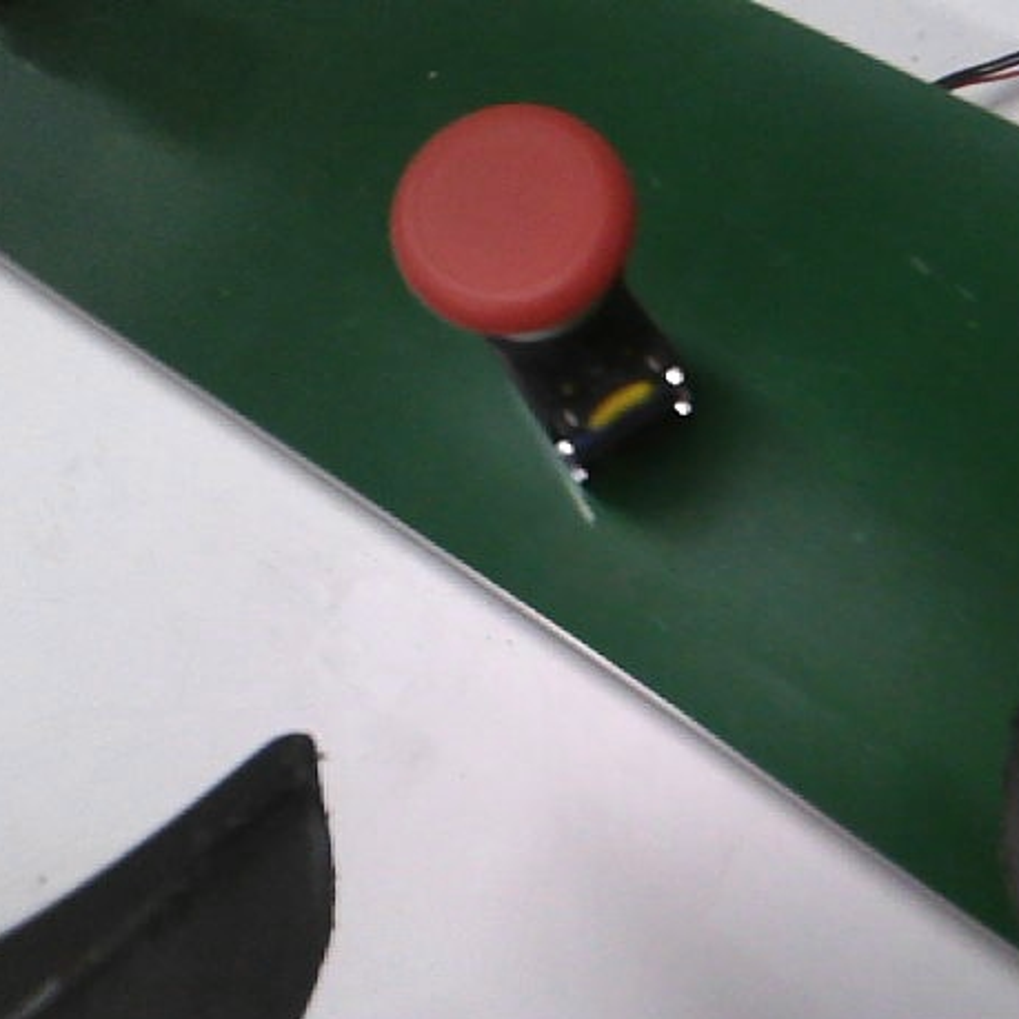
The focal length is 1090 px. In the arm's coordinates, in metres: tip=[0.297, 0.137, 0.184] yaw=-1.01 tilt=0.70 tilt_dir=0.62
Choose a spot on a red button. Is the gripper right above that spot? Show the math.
Red button: at (516, 209)
Where the gripper would land: (717, 856)
Offset right in the image: about -0.025 m
Offset up in the image: about 0.092 m
Image right, in the arm's axes = (cos(yaw), sin(yaw)) = (cos(-1.01), sin(-1.01)) = (0.532, -0.847)
Image up, in the arm's axes = (-sin(yaw), cos(yaw)) = (0.847, 0.532)
Move = offset right * image right + offset up * image up = -0.025 * (0.532, -0.847) + 0.092 * (0.847, 0.532) = (0.065, 0.070) m
Target = tip + move = (0.297, 0.137) + (0.065, 0.070) = (0.362, 0.207) m
Length of the move = sqrt(0.065^2 + 0.070^2) = 0.096 m
Lined up (within 0.02 m)? 0.096 >= 0.02, so no
